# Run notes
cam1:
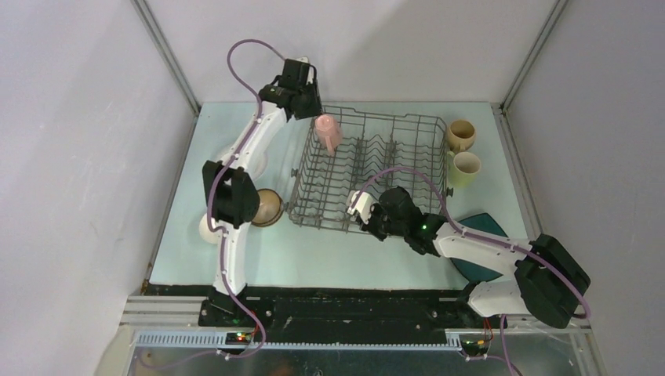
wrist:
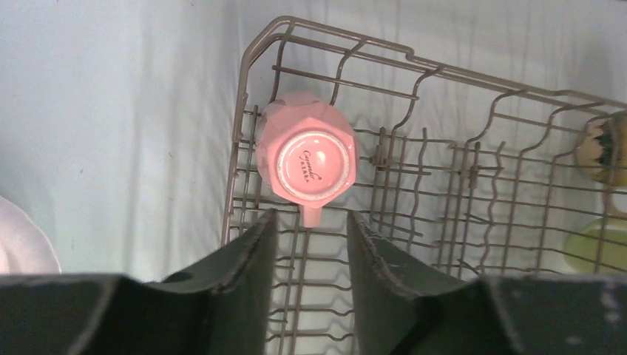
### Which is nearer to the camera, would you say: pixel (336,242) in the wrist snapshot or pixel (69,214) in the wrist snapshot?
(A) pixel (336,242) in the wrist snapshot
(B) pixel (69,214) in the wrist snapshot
(B) pixel (69,214) in the wrist snapshot

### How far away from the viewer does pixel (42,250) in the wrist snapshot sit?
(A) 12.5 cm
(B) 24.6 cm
(B) 24.6 cm

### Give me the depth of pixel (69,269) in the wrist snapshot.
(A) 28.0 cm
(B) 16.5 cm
(A) 28.0 cm

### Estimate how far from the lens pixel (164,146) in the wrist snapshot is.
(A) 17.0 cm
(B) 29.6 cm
(B) 29.6 cm

